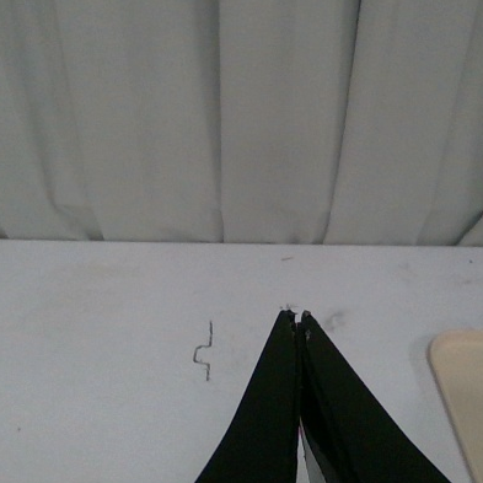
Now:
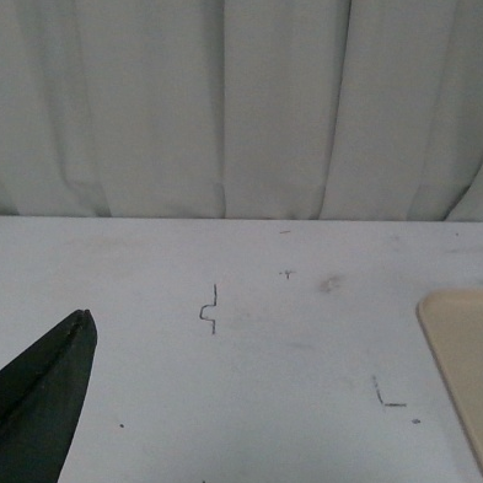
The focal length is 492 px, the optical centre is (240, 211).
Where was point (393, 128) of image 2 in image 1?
[404, 152]
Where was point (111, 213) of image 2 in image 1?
[103, 236]
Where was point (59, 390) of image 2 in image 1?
on the gripper
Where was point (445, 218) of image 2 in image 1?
[458, 242]
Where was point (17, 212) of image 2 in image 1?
[5, 235]
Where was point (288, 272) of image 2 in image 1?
[289, 306]
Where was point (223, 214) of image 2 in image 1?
[221, 238]
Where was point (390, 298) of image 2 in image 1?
[398, 337]
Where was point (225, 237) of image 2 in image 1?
[223, 265]
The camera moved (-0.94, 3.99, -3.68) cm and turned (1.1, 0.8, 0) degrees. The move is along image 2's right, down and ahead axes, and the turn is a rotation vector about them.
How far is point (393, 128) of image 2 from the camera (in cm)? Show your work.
In image 1: (404, 152)
Lens distortion: small
With the camera's turn undone = (404, 152) rotated by (-1.1, -0.8, 0) degrees = (396, 162)
Disparity in y = 162 - 128 = 34 px
Pixels from centre = 162 - 211 = -49 px
Depth = (focal length * move down - pixels from centre * move ahead) / disparity = (492 * 3.99 - (-49) * (-3.68)) / 34 = (1963.08 - 180.32) / 34 = 1782.76 / 34 = 52.4 cm
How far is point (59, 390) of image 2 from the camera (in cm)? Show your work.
In image 1: it moves with the camera, so can't triangulate
Estimated depth ≈ 8.4 cm
